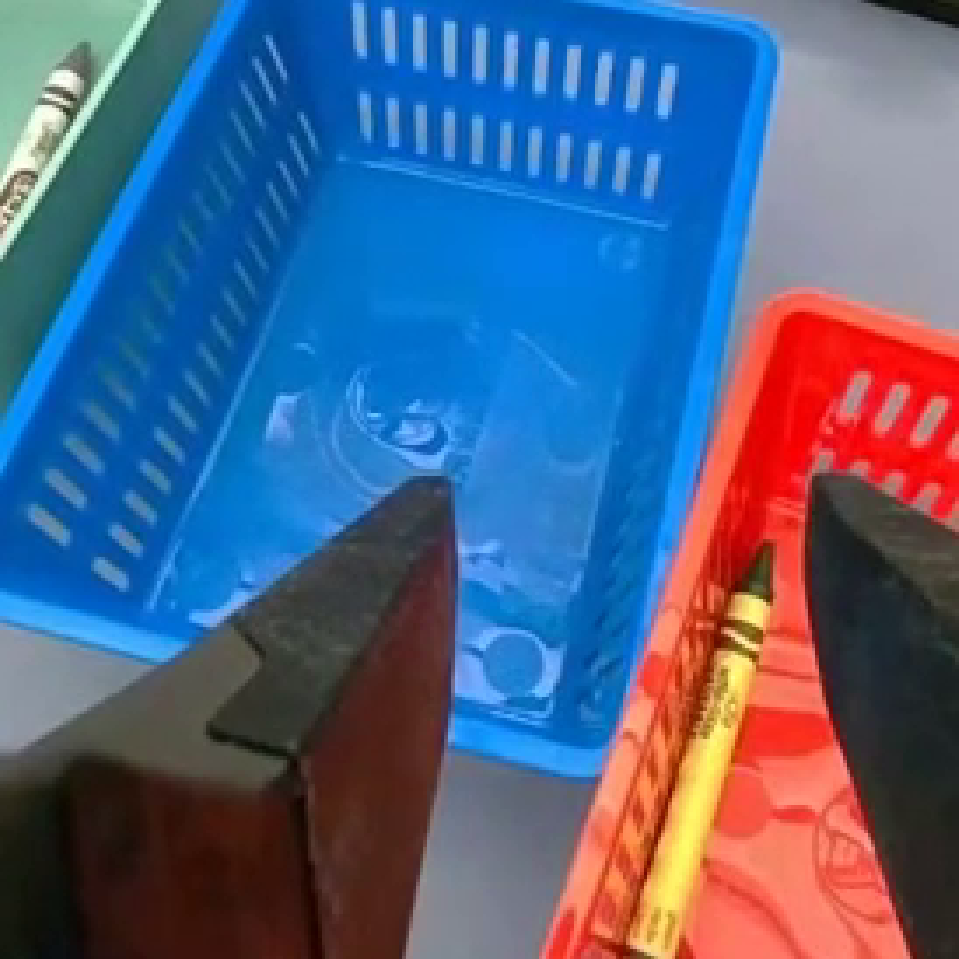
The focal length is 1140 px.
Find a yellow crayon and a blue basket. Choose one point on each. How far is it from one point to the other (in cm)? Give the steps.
Yellow crayon: at (673, 866), depth ≈ 19.8 cm
Blue basket: at (404, 292), depth ≈ 26.4 cm
Difference across the image ≈ 11.6 cm
Depth difference = 26.4 − 19.8 = 6.6 cm
Total distance = √(difference across the image² + depth difference²) = √(11.6² + 6.6²) = 13.3 cm
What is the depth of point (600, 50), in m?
0.243
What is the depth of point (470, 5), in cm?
24.3
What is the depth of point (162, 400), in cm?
22.5
